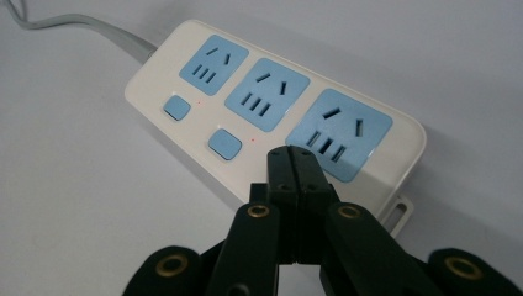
What depth would a depth sensor at the camera report for the white power strip (millimetres)?
139 millimetres

What does the small blue switch at (223,143) measure across (millimetres)?
10 millimetres

